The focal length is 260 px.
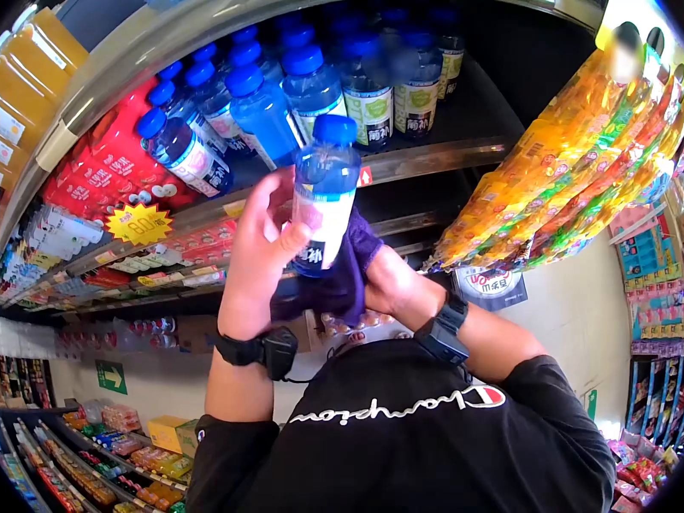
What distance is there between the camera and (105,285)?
64.2 cm

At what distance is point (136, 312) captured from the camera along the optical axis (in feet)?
4.029

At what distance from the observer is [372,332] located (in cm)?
132.3

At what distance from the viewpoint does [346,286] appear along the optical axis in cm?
30.5

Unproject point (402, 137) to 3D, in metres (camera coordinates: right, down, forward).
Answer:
(0.091, -0.177, 0.356)

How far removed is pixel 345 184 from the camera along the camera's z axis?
24.6 cm

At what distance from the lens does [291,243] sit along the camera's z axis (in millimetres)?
223

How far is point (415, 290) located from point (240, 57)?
1.136 feet

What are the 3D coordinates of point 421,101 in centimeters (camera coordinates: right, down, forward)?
(10.0, -19.3, 27.7)

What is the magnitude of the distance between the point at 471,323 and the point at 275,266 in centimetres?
23.7

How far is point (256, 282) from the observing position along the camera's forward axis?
244 millimetres

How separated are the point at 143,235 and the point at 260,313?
342 mm

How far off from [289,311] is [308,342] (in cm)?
75.4

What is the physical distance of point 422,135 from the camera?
355 millimetres

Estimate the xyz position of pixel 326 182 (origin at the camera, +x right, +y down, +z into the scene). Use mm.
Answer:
(-15, -69, 238)

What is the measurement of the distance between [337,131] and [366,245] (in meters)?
0.131

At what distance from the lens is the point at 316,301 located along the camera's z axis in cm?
33.4

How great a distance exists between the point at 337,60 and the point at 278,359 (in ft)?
1.132
